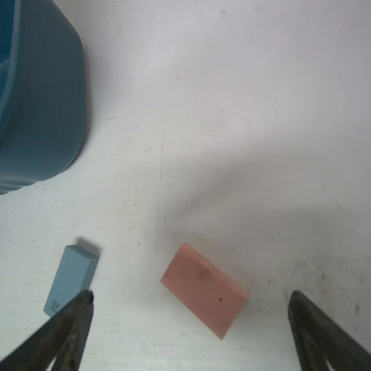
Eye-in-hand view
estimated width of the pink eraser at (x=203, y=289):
3 cm
